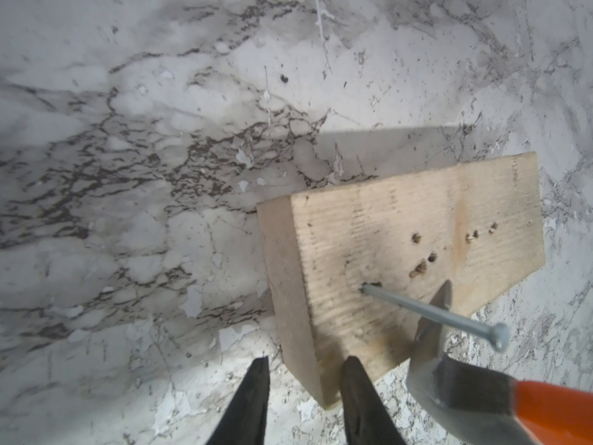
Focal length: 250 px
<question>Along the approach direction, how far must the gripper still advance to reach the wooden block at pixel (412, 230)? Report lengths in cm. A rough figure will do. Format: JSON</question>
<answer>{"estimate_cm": 4}</answer>
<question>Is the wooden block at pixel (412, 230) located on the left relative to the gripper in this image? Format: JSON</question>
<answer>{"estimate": false}</answer>
